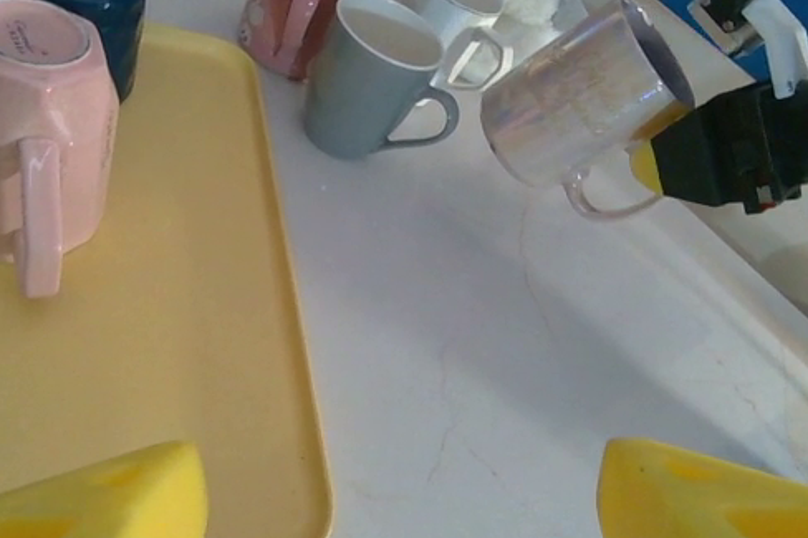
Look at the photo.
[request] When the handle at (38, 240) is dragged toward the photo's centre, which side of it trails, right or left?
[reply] Left
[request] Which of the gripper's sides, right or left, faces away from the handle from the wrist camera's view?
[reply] Right
